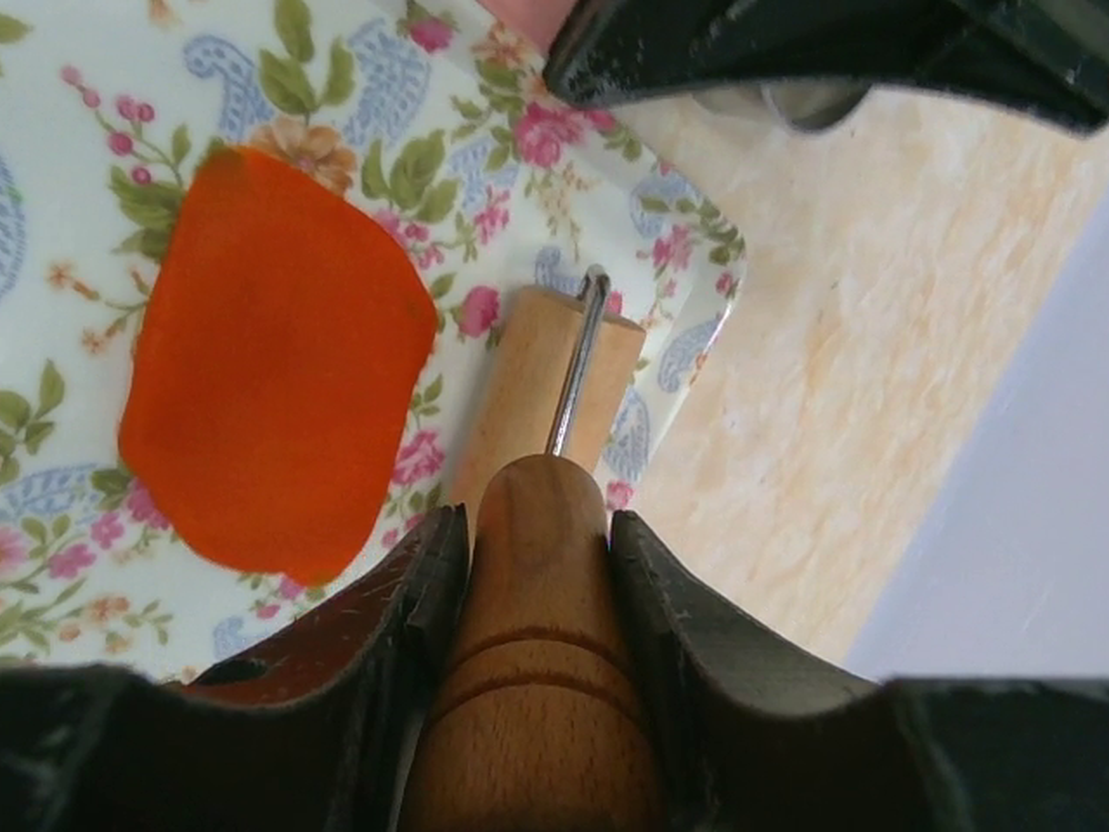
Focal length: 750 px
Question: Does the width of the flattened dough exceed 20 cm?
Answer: no

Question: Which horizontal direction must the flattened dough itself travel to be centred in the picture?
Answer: right

